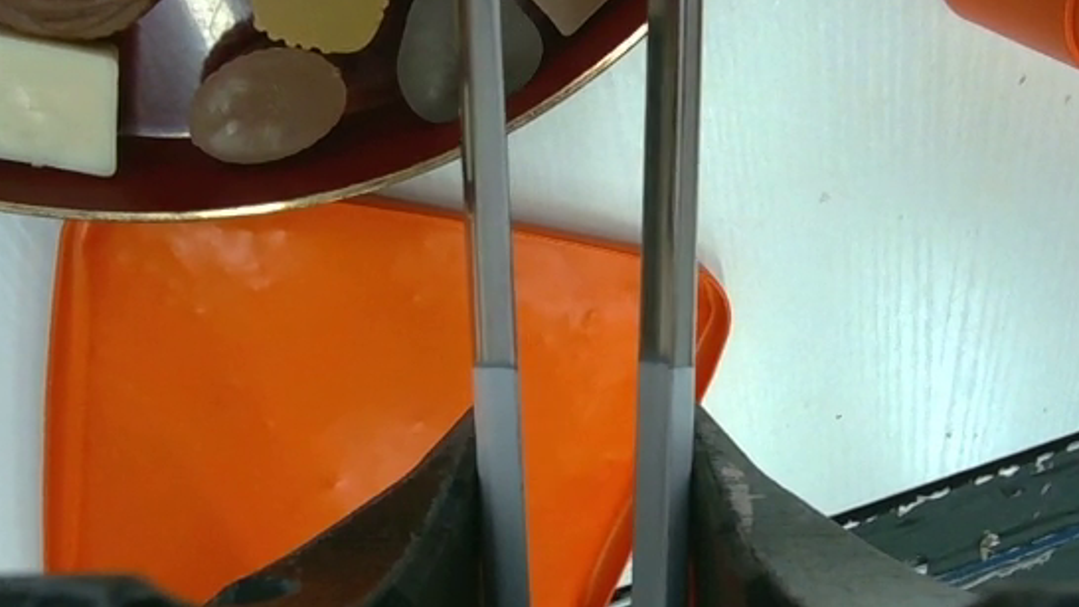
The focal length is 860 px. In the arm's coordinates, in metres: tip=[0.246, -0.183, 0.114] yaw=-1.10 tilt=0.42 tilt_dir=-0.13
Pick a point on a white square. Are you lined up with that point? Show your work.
White square: at (40, 80)
Where the gripper would land: (587, 416)
Error right in the image: about -0.096 m
Error up in the image: about 0.043 m
Image right, in the arm's axes = (cos(yaw), sin(yaw)) = (cos(-1.10), sin(-1.10)) = (0.454, -0.891)
Image up, in the arm's axes = (-sin(yaw), cos(yaw)) = (0.891, 0.454)
Move = error right * image right + error up * image up = -0.096 * (0.454, -0.891) + 0.043 * (0.891, 0.454) = (-0.005, 0.105) m
New position = tip + move = (0.246, -0.183) + (-0.005, 0.105) = (0.241, -0.078) m
Length of the move = sqrt((-0.005)^2 + 0.105^2) = 0.105 m
Lined up (within 0.02 m)? 0.105 >= 0.02, so no
